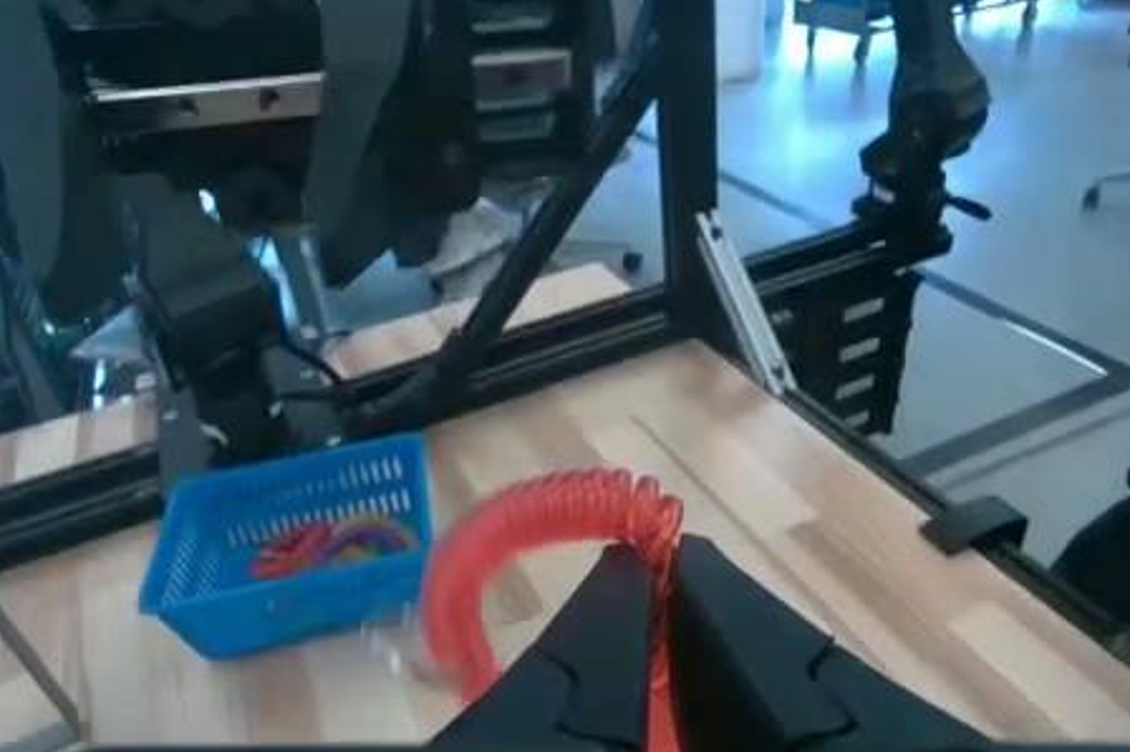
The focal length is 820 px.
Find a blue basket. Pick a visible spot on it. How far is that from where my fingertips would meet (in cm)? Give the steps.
Where the fingertips would meet: at (663, 579), depth: about 11.0 cm
Blue basket: at (233, 614), depth: about 43.0 cm
Ahead = object depth - fingertip depth = 43.0 - 11.0 = 32.0 cm
Right of the fingertips: about -19.7 cm
Down from the fingertips: about 7.5 cm
Total distance = sqrt(ahead^2 + right^2 + down^2) = sqrt(32.0^2 + (-19.7)^2 + 7.5^2) = 38.3 cm
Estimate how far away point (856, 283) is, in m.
0.738
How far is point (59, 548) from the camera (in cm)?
54.7
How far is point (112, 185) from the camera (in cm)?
18.5
